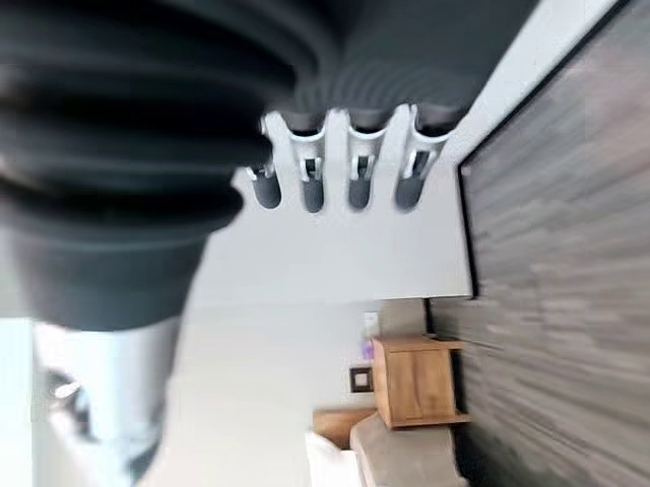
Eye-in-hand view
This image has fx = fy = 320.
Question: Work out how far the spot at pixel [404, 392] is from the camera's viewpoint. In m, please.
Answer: 1.582 m

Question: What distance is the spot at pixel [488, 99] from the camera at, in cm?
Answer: 109.0 cm

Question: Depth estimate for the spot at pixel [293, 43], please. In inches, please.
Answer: 2.8 in

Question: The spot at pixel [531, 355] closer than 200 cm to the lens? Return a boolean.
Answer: True

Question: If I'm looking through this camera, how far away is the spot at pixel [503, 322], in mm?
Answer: 1282 mm

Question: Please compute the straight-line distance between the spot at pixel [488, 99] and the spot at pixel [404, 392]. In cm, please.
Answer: 130.3 cm

